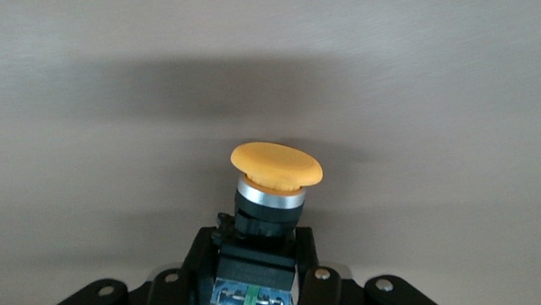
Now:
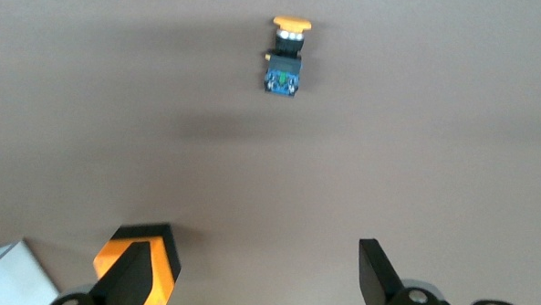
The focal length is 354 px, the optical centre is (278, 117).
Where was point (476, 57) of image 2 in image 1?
[522, 302]
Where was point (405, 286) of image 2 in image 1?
on the gripper
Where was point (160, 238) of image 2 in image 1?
out of view
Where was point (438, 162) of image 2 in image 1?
out of view
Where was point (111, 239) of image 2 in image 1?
out of view
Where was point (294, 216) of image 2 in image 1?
out of view
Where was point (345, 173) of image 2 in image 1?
out of view
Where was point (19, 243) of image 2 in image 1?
out of view
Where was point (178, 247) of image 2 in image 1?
out of view
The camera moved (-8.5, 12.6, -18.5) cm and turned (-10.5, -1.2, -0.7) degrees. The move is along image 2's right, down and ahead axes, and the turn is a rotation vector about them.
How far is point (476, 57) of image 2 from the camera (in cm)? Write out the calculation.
In image 1: (522, 302)
Lens distortion: small
With the camera's turn undone = (522, 302) rotated by (10.5, 1.2, 0.7) degrees = (513, 231)
Shift in y = 231 − 57 = 174 px
Pixels from centre = 231 − 117 = 114 px
Depth = (focal length × move down − pixels from centre × move ahead) ÷ shift = (354 × 12.6 − 114 × (-18.5)) ÷ 174 = (4460.4 − (-2109)) ÷ 174 = 6569.4 ÷ 174 = 37.8 cm
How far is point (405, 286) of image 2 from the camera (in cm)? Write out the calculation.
In image 1: it moves with the camera, so can't triangulate
Estimated depth ≈ 11.4 cm
